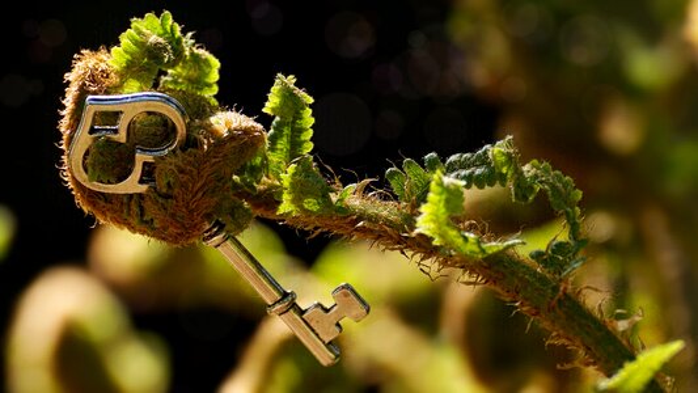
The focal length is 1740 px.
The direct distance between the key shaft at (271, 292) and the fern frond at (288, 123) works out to 29 mm.
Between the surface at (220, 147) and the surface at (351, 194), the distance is 24 mm.
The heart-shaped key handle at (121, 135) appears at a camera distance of 269 mm.
